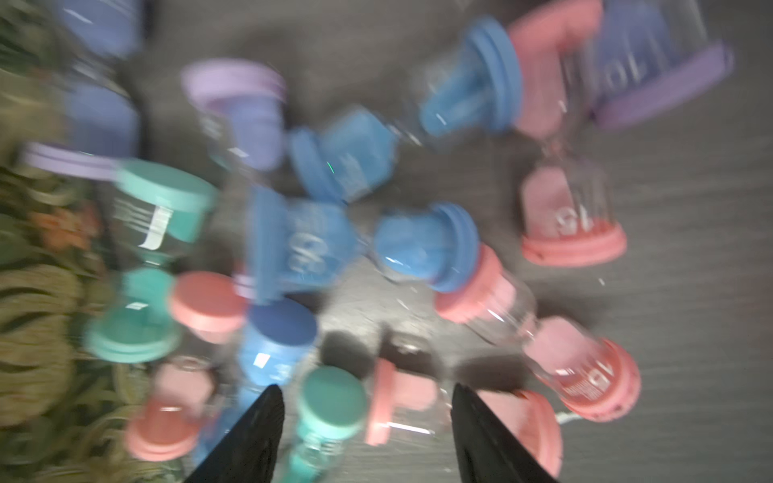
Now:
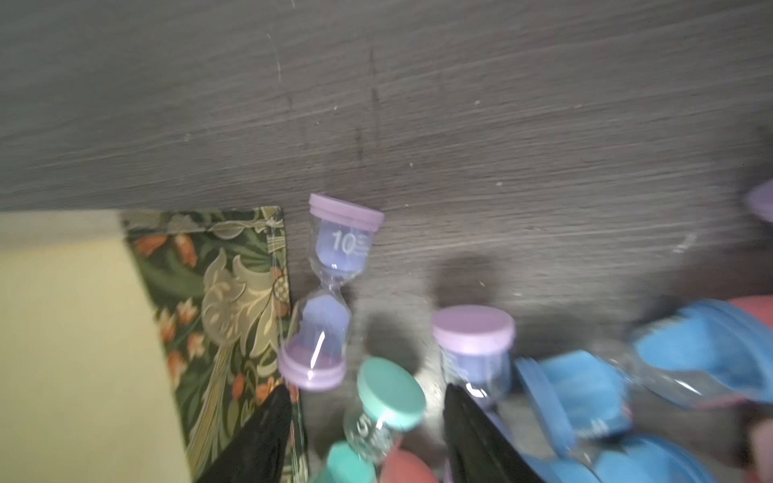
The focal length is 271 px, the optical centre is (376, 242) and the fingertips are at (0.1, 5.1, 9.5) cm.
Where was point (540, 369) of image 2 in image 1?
[313, 133]
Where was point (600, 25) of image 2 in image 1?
out of view
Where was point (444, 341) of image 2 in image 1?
[192, 80]
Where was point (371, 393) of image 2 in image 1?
[128, 173]
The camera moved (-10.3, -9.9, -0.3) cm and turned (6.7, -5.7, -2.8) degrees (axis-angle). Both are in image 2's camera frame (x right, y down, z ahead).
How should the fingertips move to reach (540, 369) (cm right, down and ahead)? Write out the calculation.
Match in image 1: (313, 133)
Lens distortion: small
Without the rotation = (313, 133) rotated by (-6.7, 5.7, 2.8) degrees = (347, 168)
Disparity in y = 168 - 369 = -201 px
Pixels from centre = 168 - 242 = -74 px
Depth = (focal length * move down - pixels from centre * move ahead) / disparity = (271 * (-9.9) - (-74) * (-0.3)) / (-201) = (-2682.9 - 22.2) / (-201) = -2705.1 / (-201) = 13.5 cm
Right of the camera ≈ 8.2 cm
Down from the camera ≈ 5.9 cm
From the fingertips = (right, down, depth) - fingertips = (8.2, 5.9, 13.5) - (0.1, 5.1, 9.5) = (8.1, 0.8, 4.0) cm
Would closing now pinch that exact spot? no
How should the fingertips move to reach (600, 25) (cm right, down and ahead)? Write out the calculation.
Match in image 1: out of view, so can't triangulate
Depth by eye ≈ 14.3 cm
Right of the camera ≈ 11.9 cm
Down from the camera ≈ -10.7 cm
From the fingertips = (right, down, depth) - fingertips = (11.9, -10.7, 14.3) - (0.1, 5.1, 9.5) = (11.8, -15.8, 4.8) cm
Would closing now pinch that exact spot? no
